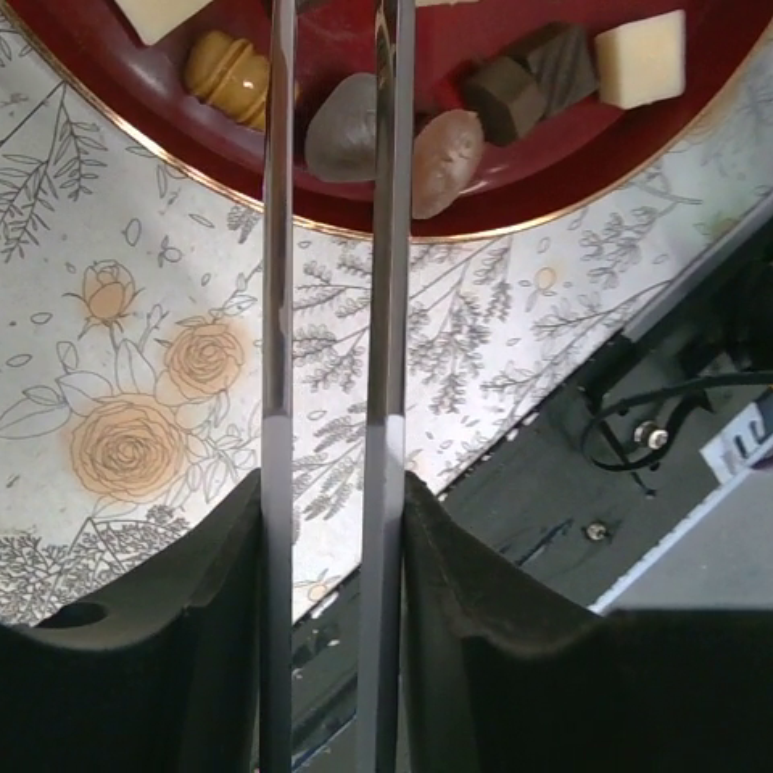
> Does the plate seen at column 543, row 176 lie left or right of the jaws?
right
> Along the approach vector, what's the offset from the TCP to the plate in inches? No need to be exact.
approx. 6 inches
